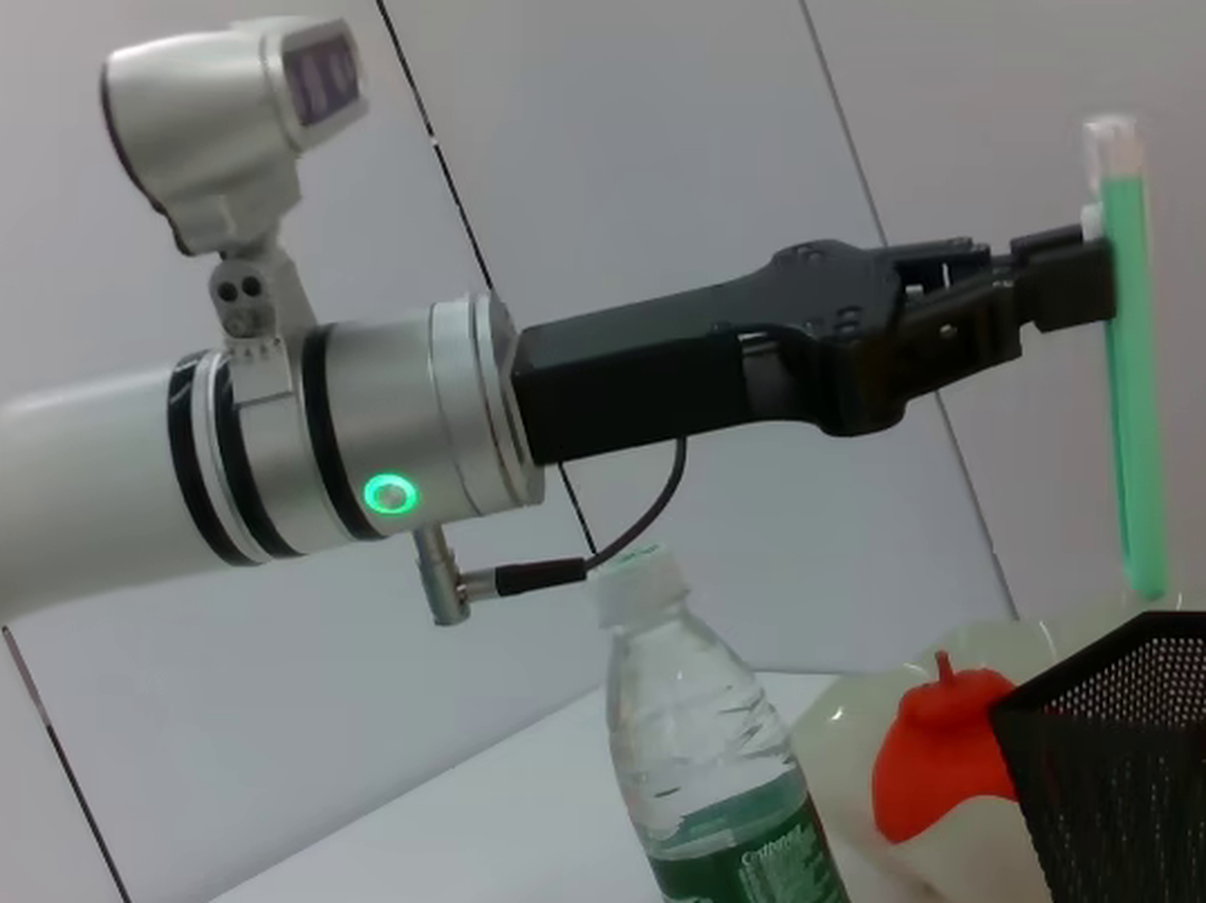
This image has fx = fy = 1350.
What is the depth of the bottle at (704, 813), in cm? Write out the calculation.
Physical size: about 5.8 cm
Edge pixels: (639, 839), (802, 776)
Apparent size = sqrt((802 - 639)^2 + (839 - 776)^2) = 175 px
Depth = focal length * physical size / apparent size = 1350 * 5.8 / 175 = 44.7 cm
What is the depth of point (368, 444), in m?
0.37
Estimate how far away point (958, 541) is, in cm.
71.6
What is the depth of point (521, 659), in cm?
101.4
